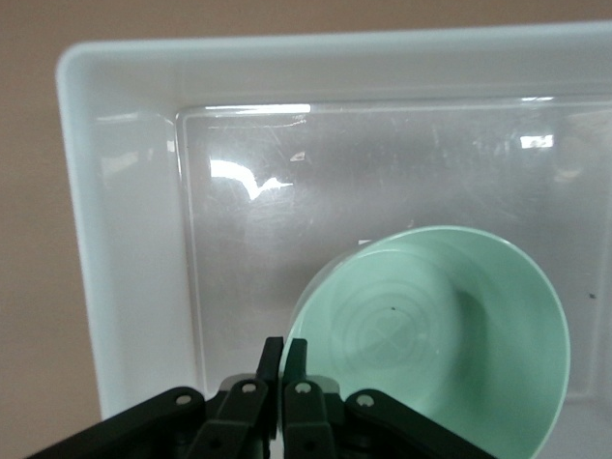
<question>How far does pixel (135,402) lie from the point of view of this shot?</question>
<answer>20.4 centimetres</answer>
<question>How far does pixel (584,268) lie from the point of view of this shot?</question>
<answer>25.9 centimetres</answer>
<question>How far does pixel (436,14) lie from the point of view of this shot?</question>
<answer>23.7 centimetres</answer>
